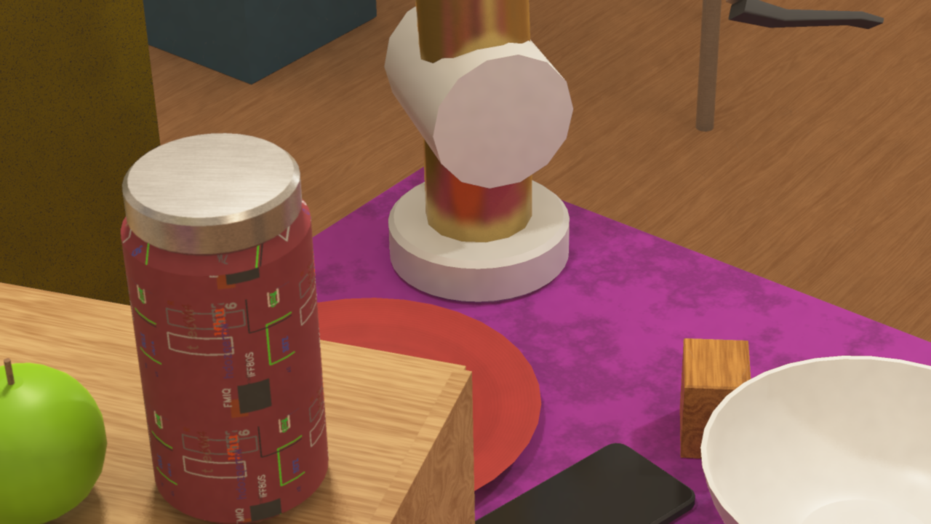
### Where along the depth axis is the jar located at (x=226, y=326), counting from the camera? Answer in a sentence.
I'd estimate 63.9 centimeters.

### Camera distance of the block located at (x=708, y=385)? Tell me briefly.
Looks like 112.8 centimeters.

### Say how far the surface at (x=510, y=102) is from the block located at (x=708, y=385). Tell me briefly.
approx 23.5 centimeters

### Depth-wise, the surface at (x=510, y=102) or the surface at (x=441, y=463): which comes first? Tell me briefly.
Should be the surface at (x=441, y=463).

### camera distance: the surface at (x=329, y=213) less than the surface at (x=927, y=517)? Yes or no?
No.

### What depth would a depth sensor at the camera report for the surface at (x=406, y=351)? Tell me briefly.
Estimated at 124.7 centimeters.

